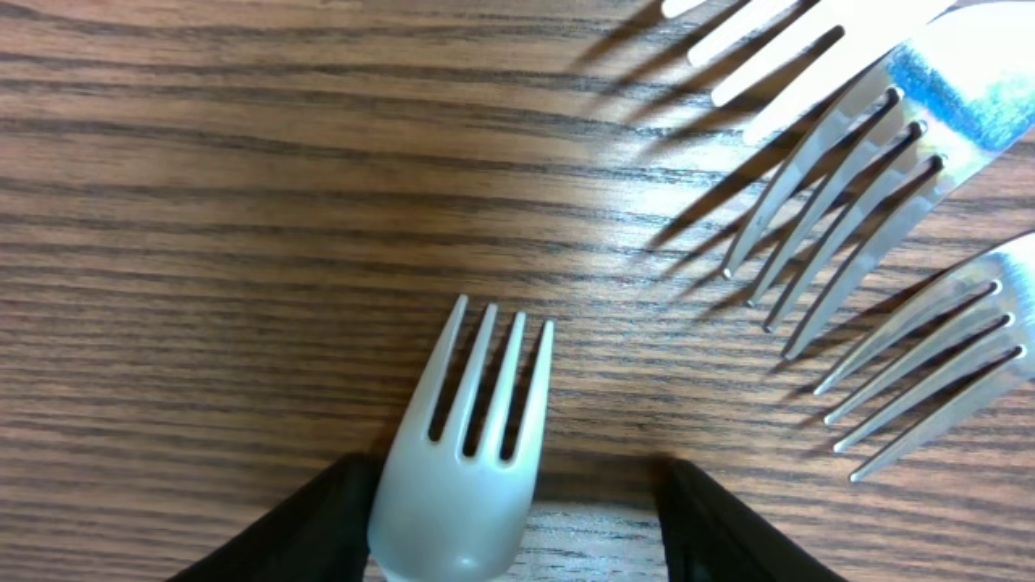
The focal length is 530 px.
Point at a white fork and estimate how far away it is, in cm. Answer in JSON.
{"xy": [455, 498], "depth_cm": 8.5}
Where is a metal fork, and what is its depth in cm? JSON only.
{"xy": [993, 277], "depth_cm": 8.9}
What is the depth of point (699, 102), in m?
0.084
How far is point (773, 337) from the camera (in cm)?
9.2
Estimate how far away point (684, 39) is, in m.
0.083
